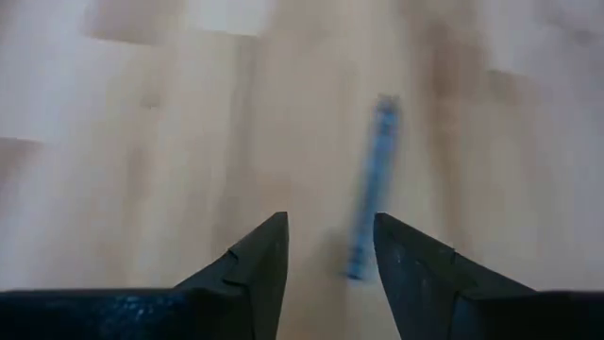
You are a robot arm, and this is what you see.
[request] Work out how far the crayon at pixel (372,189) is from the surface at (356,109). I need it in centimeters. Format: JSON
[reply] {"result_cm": 4}
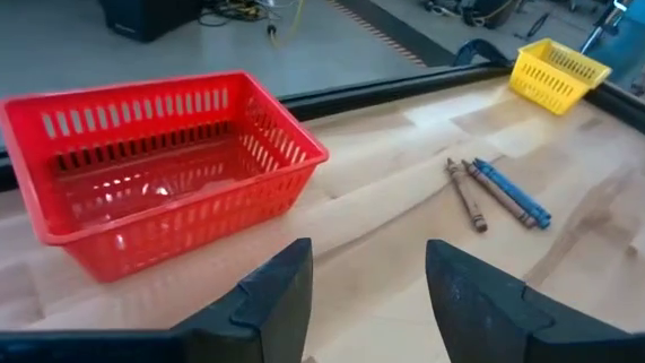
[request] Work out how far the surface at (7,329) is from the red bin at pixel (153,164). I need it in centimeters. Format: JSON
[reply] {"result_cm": 13}
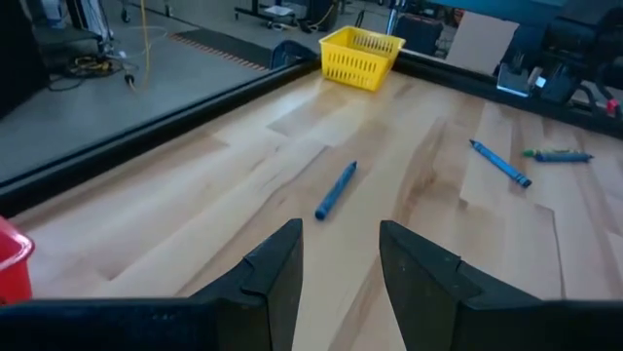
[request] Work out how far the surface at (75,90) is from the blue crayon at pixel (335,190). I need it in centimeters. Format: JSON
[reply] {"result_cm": 246}
